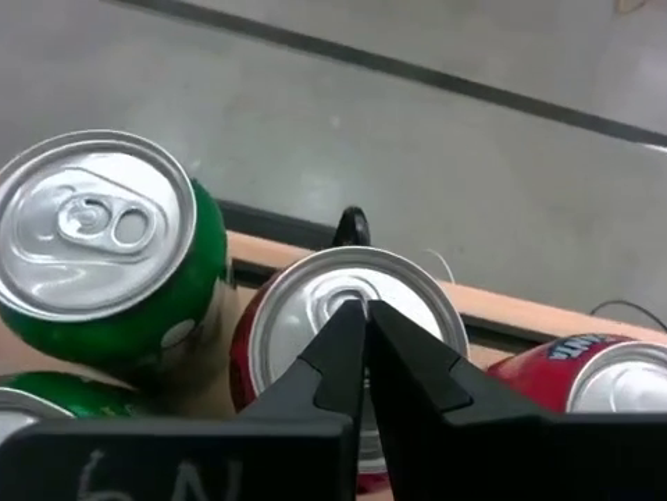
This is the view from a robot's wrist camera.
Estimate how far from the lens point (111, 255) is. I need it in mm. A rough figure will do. Roughly 109 mm from the viewpoint.
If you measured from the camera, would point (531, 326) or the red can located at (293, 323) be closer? The red can located at (293, 323).
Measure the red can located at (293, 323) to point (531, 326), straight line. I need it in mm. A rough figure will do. They're about 221 mm apart.
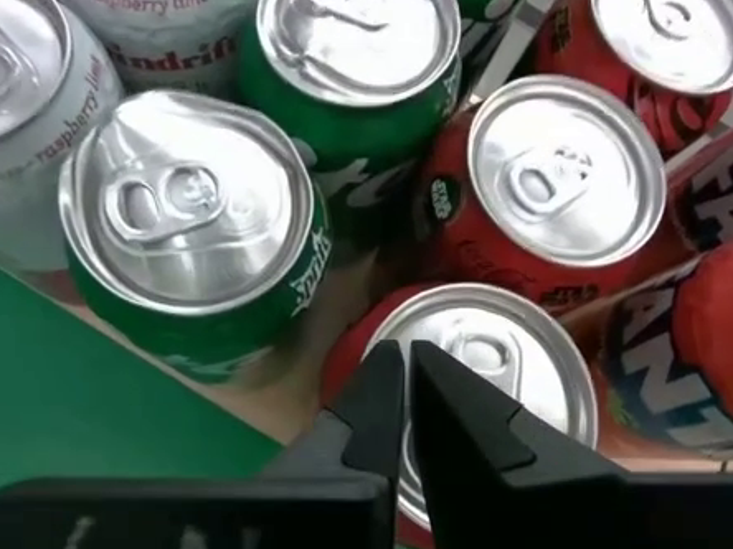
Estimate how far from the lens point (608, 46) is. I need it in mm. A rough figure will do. Roughly 149 mm from the viewpoint.
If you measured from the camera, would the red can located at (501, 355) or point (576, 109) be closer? The red can located at (501, 355).
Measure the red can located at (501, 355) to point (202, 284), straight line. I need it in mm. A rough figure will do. They're about 65 mm apart.
